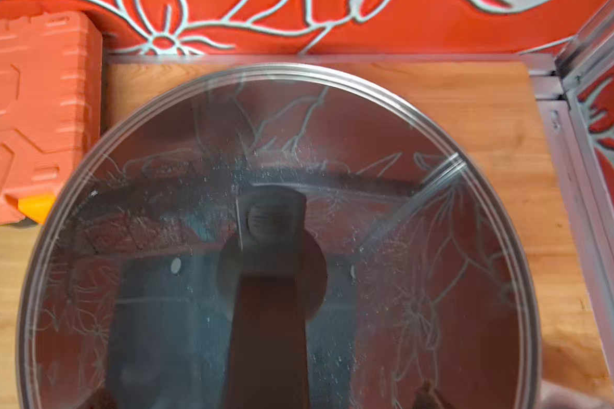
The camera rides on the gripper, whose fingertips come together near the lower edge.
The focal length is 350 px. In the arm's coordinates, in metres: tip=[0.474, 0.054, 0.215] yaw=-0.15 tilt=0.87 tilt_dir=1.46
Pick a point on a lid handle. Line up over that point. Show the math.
Lid handle: pixel (264, 335)
Where the gripper would land: (272, 397)
Gap right in the image ≈ -0.004 m
Gap up in the image ≈ 0.020 m
Image right, in the arm's axes = (cos(yaw), sin(yaw)) = (cos(-0.15), sin(-0.15)) = (0.989, -0.149)
Image up, in the arm's axes = (-sin(yaw), cos(yaw)) = (0.149, 0.989)
Move = gap right · image right + gap up · image up = -0.004 · (0.989, -0.149) + 0.020 · (0.149, 0.989) = (-0.001, 0.020) m
Target = tip + move = (0.474, 0.054) + (-0.001, 0.020) = (0.473, 0.074) m
Distance to move = √((-0.001)² + 0.020²) = 0.02002 m
Already lined up (within 0.02 m)? 0.02002 ≥ 0.02, so no
